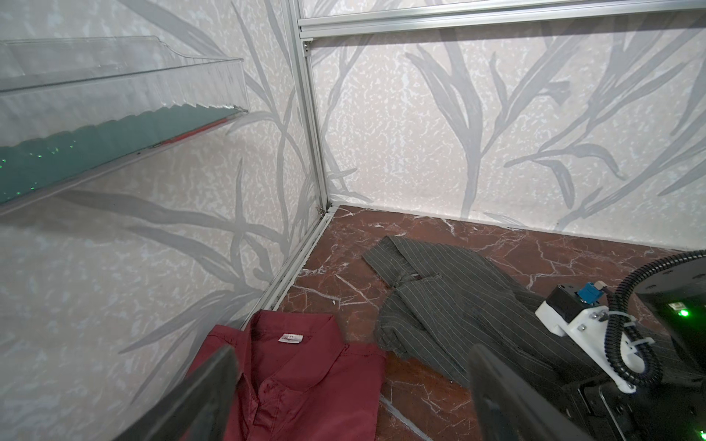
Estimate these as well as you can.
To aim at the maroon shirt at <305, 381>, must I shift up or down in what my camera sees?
Down.

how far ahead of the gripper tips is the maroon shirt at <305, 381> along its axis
Roughly 14.1 centimetres.

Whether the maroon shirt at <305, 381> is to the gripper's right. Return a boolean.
False

